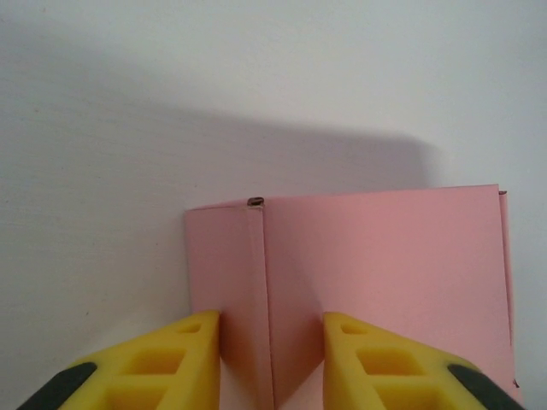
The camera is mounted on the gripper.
**Question:** Using depth, how far is the box @ (385,257) from the spot at pixel (47,43)? Report lengths in millimeters. Digits only.
**Answer:** 116

**Question:** Need depth of the box @ (385,257) from the camera. Report lengths in millimeters. Digits only.
**Answer:** 108

**Question:** Is it more than 200 mm from the camera to the spot at pixel (32,211)? True or false?
**Answer:** False.

**Question:** Give me the direct distance from the spot at pixel (32,211) to the spot at pixel (466,342). Report lengths in millimeters. Digits only.
**Answer:** 162

**Question:** Please tell me the depth of the spot at pixel (466,342) as seen from the camera. Report lengths in millimeters. Digits only.
**Answer:** 138

**Question:** Along the viewing direction, how far away is the spot at pixel (47,43)? Report lengths in millimeters. Digits only.
**Answer:** 90

**Question:** Quick one: how much further out is the spot at pixel (409,112) than the spot at pixel (36,38)? Report lengths in millimeters. Digits only.
**Answer:** 108

**Question:** How far is the spot at pixel (143,176) to the spot at pixel (36,38)? Report lengths in millimeters. Digits only.
**Answer:** 45

